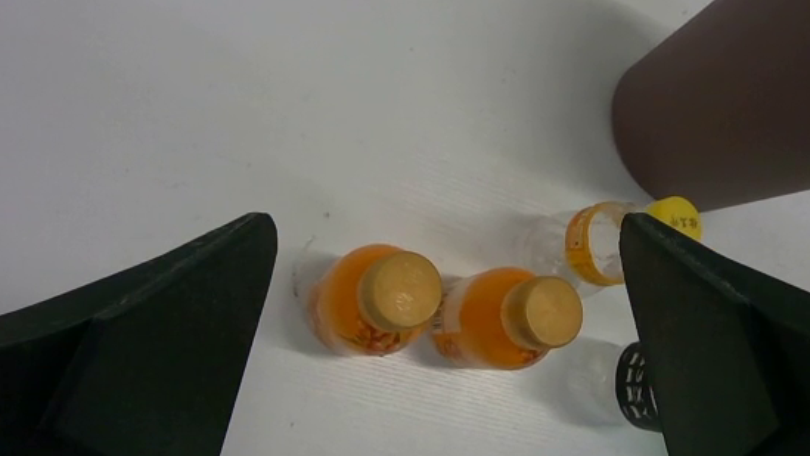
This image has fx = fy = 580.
Of right or left, which half of the picture contains the part of the brown bin at column 794, row 86?

right

If the robot turned its wrist camera as little as possible so that the brown bin at column 794, row 86 ended up dead centre, would it turn left or right?

right

